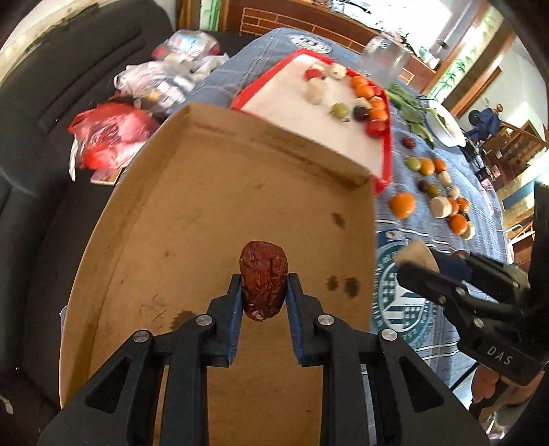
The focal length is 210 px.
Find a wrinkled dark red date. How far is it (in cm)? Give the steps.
Position in the image: (264, 263)
Endpoints: (261, 241), (268, 318)
Size in the image = sqrt((268 - 261)^2 + (318 - 241)^2) = 77 px
Real size ≈ 4.2 cm
Depth = focal length * real size / size in the image = 210 * 4.2 / 77 = 11.5 cm
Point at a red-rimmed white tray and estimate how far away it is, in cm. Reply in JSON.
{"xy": [275, 98], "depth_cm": 26.2}
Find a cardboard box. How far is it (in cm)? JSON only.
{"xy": [220, 180], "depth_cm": 18.8}
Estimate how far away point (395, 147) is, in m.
0.29
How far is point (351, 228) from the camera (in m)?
0.20
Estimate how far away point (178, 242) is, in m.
0.16
